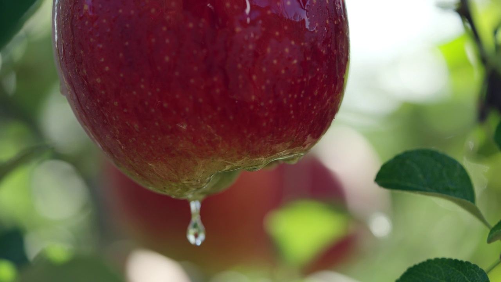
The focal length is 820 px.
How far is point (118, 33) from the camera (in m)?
0.171
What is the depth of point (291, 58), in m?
0.173
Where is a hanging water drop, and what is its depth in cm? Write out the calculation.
Pixel: (196, 225)
Endpoints: (195, 201), (197, 245)
Apparent span = √((197 − 195)² + (245 − 201)²) = 44 px
True span ≈ 1.2 cm
Distance from the camera = focal length × true span / apparent span = 820 × 1.2 / 44 = 22.4 cm
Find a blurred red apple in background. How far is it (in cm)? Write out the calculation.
Pixel: (228, 215)
Endpoints: (119, 221), (344, 205)
Apparent span = √((344 − 119)² + (221 − 205)²) = 226 px
True span ≈ 8.8 cm
Distance from the camera = focal length × true span / apparent span = 820 × 8.8 / 226 = 31.9 cm
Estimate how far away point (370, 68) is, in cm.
39.2
